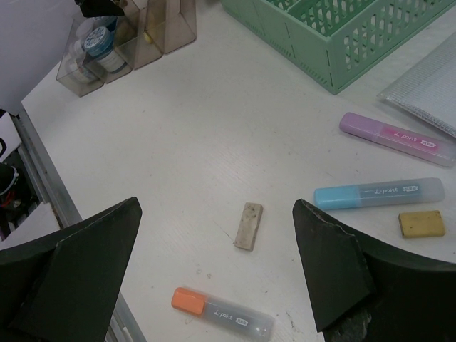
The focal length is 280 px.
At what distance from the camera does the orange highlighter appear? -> 29.3cm
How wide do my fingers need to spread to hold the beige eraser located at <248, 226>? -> 2.3cm
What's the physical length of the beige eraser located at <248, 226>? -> 5.5cm
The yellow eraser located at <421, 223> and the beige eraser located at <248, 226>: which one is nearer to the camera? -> The yellow eraser
